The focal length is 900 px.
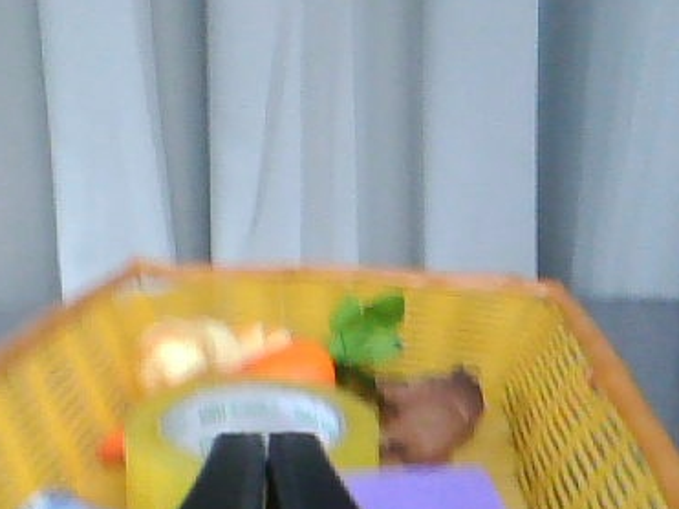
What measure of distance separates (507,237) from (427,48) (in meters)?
0.170

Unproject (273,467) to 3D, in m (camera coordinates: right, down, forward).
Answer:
(-0.007, 0.024, 0.099)

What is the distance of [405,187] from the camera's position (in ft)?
2.570

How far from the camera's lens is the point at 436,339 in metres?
0.577

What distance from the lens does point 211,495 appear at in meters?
0.093

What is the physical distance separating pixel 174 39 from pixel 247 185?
0.433 ft

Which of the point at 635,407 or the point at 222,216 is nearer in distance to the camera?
the point at 635,407

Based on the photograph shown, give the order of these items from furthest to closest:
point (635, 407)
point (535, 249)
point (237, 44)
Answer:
point (535, 249), point (237, 44), point (635, 407)

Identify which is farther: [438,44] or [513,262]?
[513,262]

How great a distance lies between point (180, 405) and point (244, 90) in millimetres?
377

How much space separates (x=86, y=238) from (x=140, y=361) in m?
0.309

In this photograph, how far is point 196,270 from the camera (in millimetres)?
593

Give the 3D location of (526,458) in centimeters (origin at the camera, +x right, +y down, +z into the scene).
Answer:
(9.2, 10.1, 45.4)

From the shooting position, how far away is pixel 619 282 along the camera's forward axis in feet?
2.590

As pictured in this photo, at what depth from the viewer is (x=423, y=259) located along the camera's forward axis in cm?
77.7

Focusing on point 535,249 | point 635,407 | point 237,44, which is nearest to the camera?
point 635,407

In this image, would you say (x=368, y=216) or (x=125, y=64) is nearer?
(x=125, y=64)

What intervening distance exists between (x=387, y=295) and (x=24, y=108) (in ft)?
1.203

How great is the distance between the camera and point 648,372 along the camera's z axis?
2.018 ft

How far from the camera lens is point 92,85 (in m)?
0.721

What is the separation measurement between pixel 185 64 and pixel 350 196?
6.86 inches

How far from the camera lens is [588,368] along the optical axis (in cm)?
44.6

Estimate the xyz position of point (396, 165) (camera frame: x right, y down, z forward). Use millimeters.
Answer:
(48, -76, 777)
